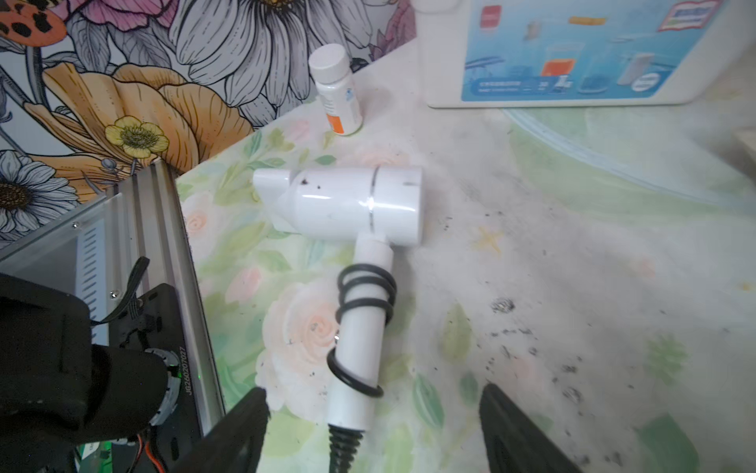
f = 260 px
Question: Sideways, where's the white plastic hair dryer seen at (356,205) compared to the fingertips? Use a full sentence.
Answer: The side-to-side move that centers the gripper on the white plastic hair dryer seen at (356,205) is 1.3 centimeters to the left.

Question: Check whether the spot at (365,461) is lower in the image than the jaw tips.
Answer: Yes.

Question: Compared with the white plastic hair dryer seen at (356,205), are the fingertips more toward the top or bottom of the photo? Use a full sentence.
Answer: The fingertips are nearer the bottom of the photo than the white plastic hair dryer seen at (356,205).

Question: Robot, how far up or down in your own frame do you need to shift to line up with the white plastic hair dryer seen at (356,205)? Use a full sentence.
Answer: To line the gripper up with the white plastic hair dryer seen at (356,205) in its own frame, it must move 2.1 centimeters up.

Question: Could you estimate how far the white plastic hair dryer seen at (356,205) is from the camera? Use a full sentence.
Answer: The camera sees the white plastic hair dryer seen at (356,205) at a depth of 21.2 centimeters.

